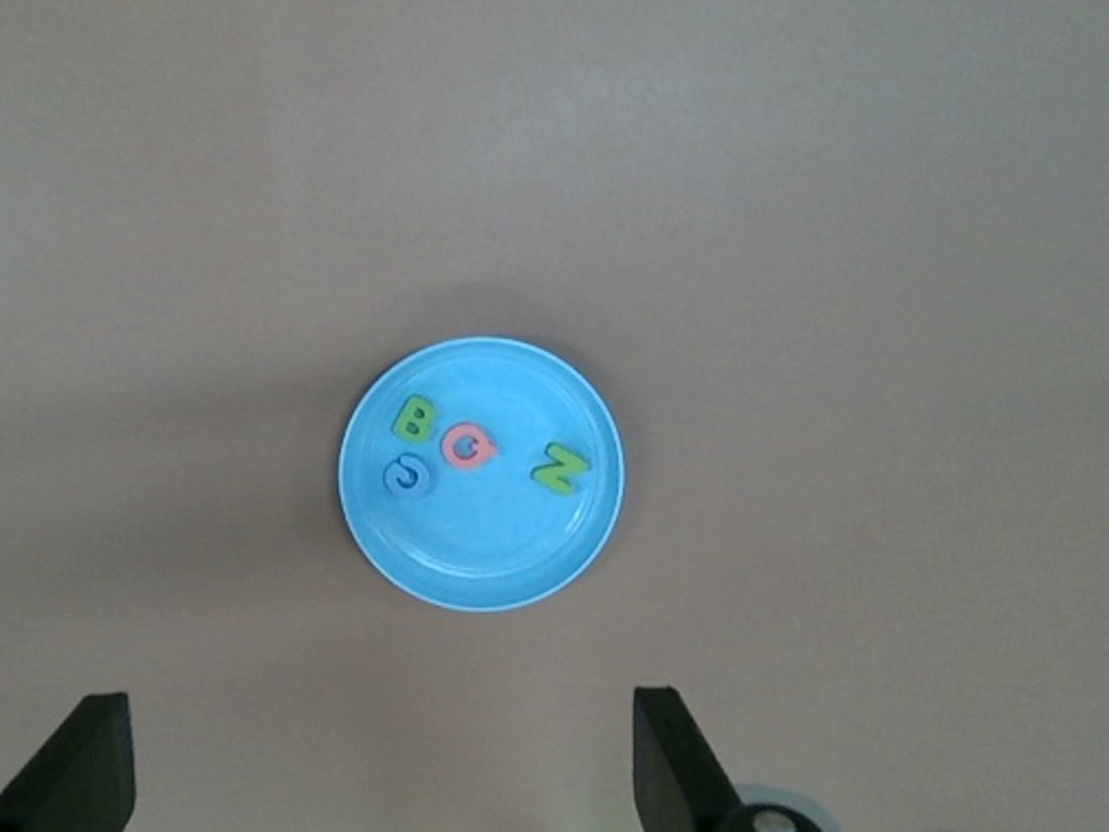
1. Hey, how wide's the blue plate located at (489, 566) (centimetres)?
19.8cm
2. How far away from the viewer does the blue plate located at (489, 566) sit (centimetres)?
62.1cm
